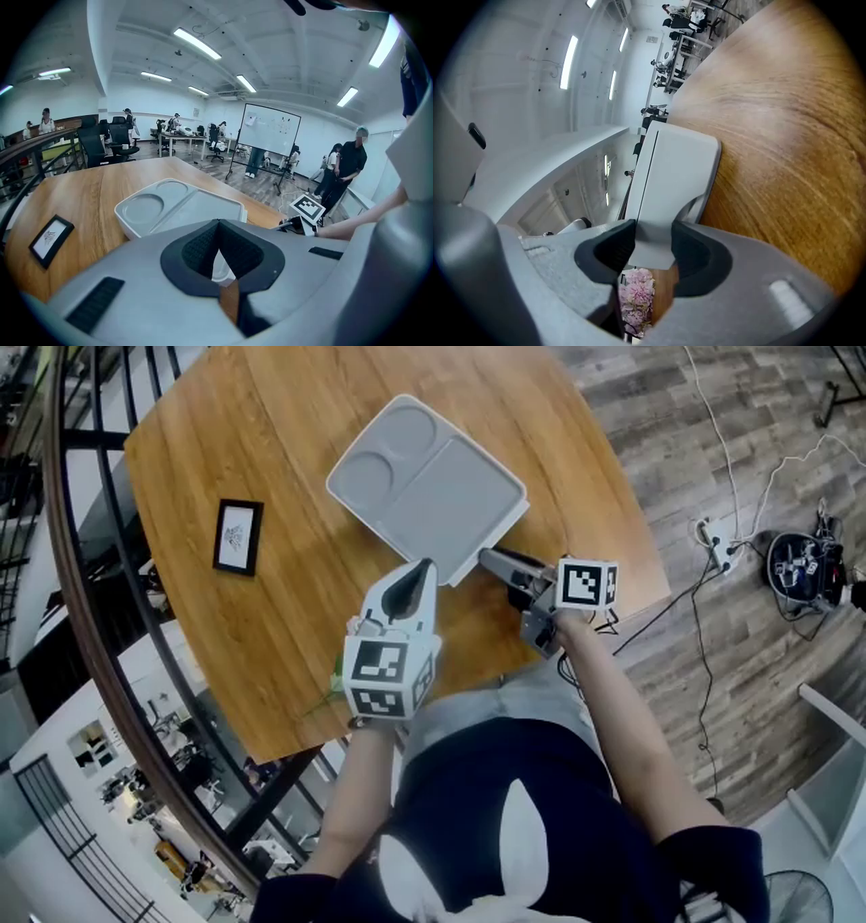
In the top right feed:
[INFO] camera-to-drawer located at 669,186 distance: 9.9 cm
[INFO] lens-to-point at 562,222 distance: 304.4 cm
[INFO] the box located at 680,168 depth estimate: 10.0 cm
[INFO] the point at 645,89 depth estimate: 458.8 cm
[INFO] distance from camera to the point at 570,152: 196.9 cm
